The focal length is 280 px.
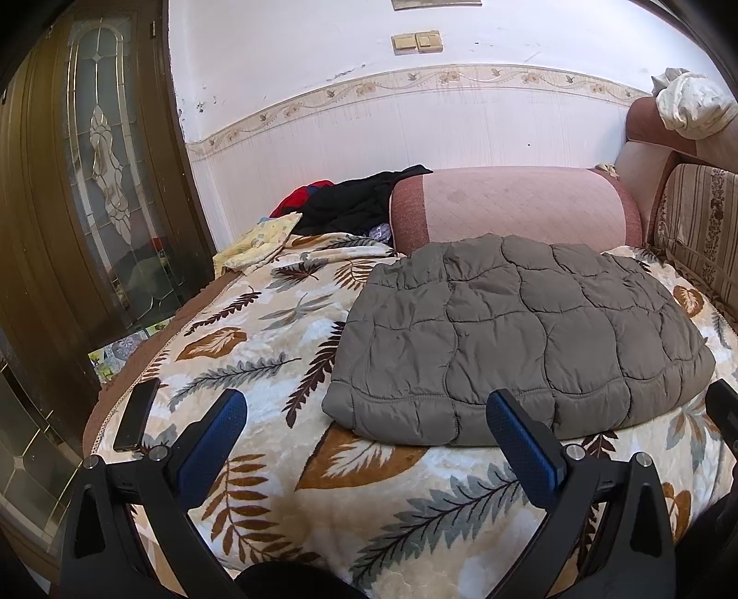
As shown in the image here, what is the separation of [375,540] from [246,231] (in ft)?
4.172

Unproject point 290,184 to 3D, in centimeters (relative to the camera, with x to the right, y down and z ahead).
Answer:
(-30.7, -49.7, 103.0)

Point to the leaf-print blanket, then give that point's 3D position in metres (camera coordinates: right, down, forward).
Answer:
[258,332], at (-0.210, 0.046, 0.521)

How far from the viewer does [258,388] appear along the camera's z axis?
0.388m

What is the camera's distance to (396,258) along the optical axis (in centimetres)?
73.5

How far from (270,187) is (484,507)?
1.205m

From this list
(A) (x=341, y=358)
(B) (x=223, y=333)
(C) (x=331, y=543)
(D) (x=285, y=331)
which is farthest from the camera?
(B) (x=223, y=333)

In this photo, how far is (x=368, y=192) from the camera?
0.851 metres

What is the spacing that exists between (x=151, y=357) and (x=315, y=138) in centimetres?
90.3

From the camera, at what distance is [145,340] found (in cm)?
56.6

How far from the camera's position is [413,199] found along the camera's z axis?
73.7 cm

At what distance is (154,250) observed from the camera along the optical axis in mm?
863

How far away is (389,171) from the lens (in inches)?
36.69

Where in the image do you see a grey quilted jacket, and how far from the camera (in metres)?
(517,341), 0.253 metres

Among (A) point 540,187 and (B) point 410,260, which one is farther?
(A) point 540,187

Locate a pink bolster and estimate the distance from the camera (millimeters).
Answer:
[512, 208], 642 millimeters

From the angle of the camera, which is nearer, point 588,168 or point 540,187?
point 540,187

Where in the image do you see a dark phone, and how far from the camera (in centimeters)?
[136, 415], 34.1 centimeters

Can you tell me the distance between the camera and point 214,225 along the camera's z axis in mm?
1139

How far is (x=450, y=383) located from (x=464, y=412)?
31mm

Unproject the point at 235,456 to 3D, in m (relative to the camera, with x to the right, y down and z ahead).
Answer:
(-0.159, 0.178, 0.282)
